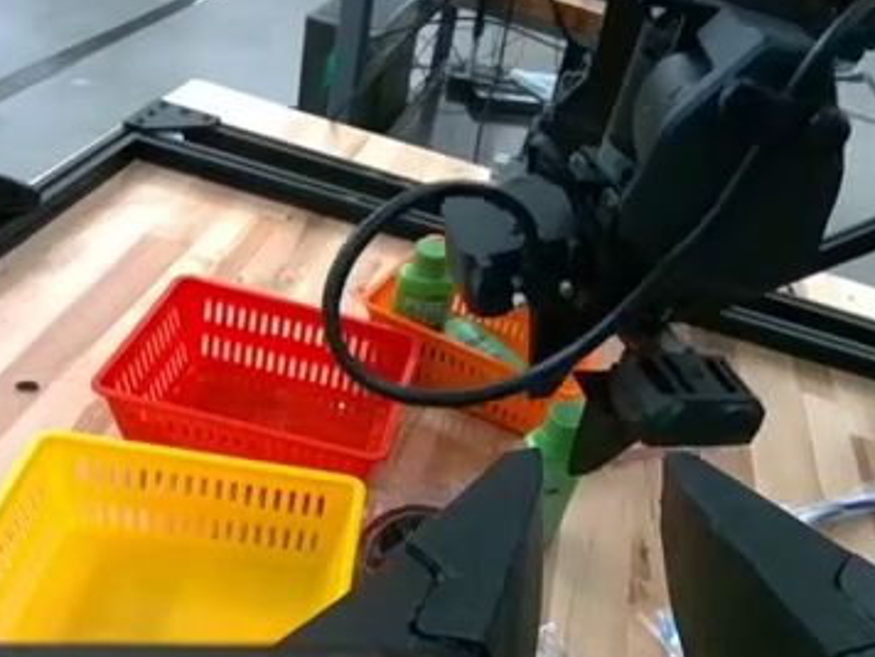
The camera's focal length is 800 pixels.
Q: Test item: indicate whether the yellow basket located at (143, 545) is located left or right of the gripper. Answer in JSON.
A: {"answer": "left"}
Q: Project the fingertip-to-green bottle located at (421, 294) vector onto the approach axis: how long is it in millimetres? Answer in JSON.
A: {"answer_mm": 395}
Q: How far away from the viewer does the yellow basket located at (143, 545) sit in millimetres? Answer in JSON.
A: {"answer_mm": 393}
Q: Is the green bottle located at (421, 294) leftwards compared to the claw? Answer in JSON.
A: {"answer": true}
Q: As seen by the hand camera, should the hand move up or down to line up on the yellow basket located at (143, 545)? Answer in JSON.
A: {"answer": "down"}
